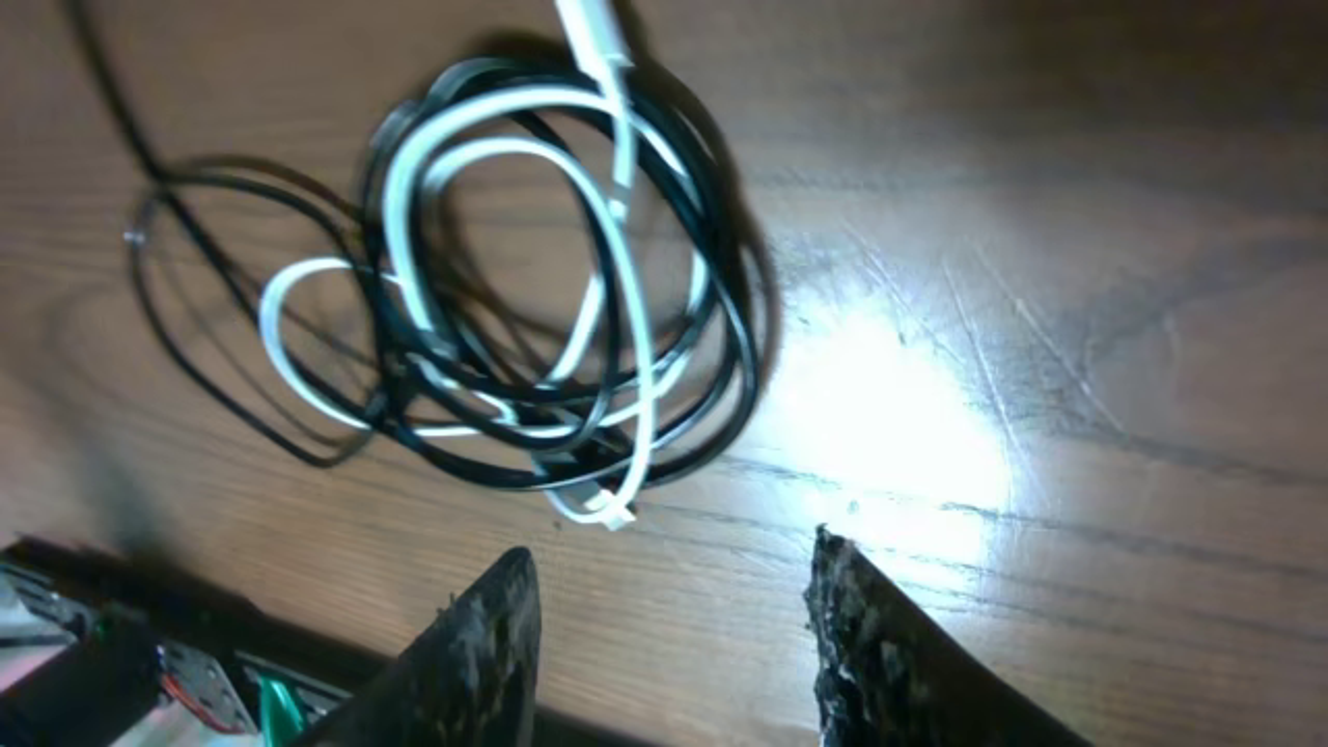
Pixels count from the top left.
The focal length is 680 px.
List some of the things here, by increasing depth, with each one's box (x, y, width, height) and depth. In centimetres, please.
- white cable: [259, 0, 438, 529]; 17.8 cm
- black cable: [66, 0, 691, 490]; 20.1 cm

